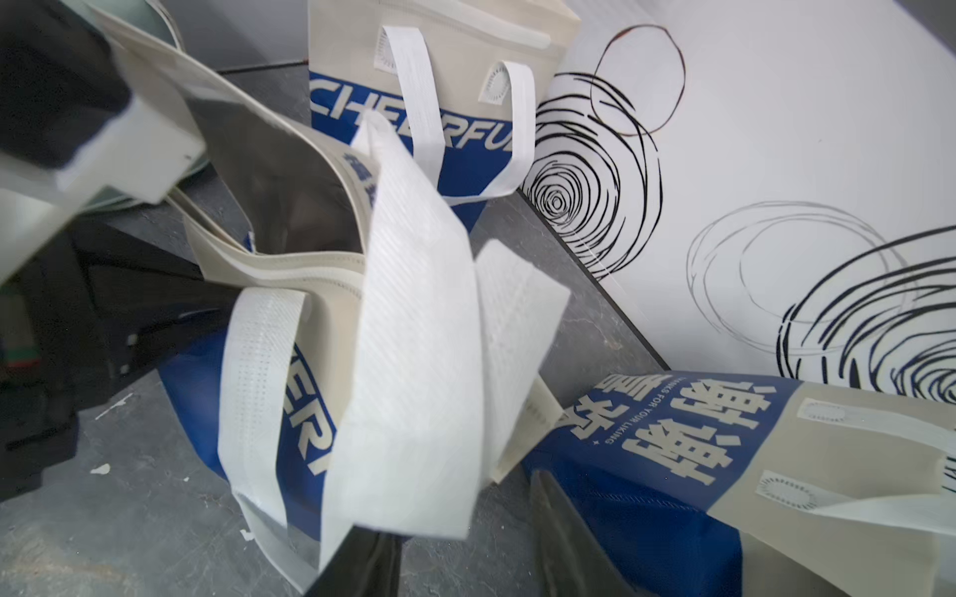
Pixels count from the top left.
1. Which way should the end effector shift to line up with the white handle strap near (781,492), left or right?
The white handle strap near (781,492)? right.
2. In this wrist-cam shot, is the bag near (400,58) on the left or the right side of the fingers?
Pretty sure it's left.
3. What's the remaining forward stroke to the bag near (400,58)?
20.3 cm from the fingertips.
4. Euclidean distance, fingertips → the white fastening strip near (854,417)?
31.5 cm in a straight line.
5. What's the distance to the white handle strap near (781,492) from the camera position?
Maybe 20.7 cm.
